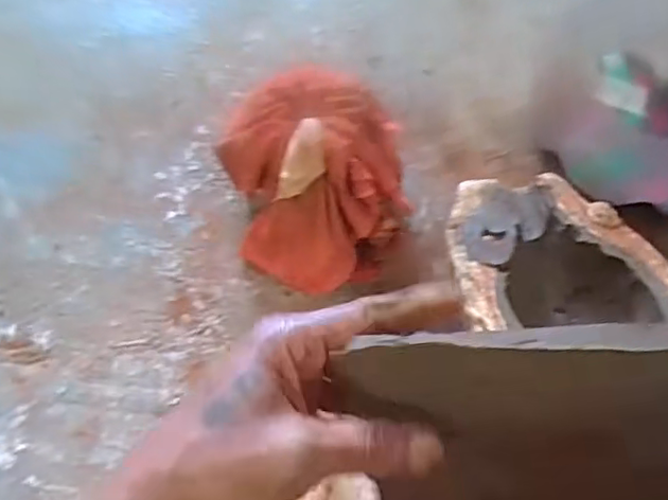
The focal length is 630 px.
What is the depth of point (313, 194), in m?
0.506
